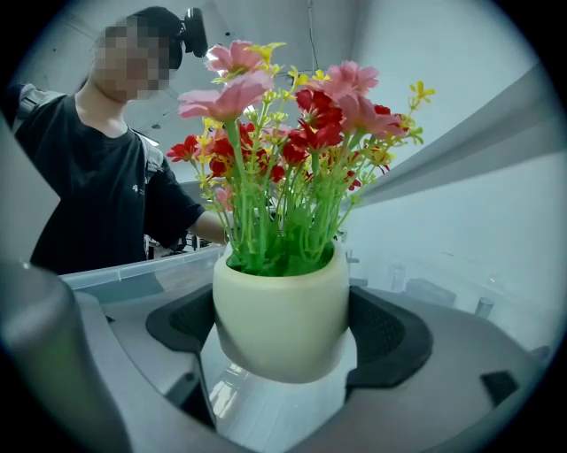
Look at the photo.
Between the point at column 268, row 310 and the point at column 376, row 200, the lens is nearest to the point at column 268, row 310.
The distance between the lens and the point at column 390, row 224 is 95.7 cm.
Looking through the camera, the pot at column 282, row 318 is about 5.6 cm away.
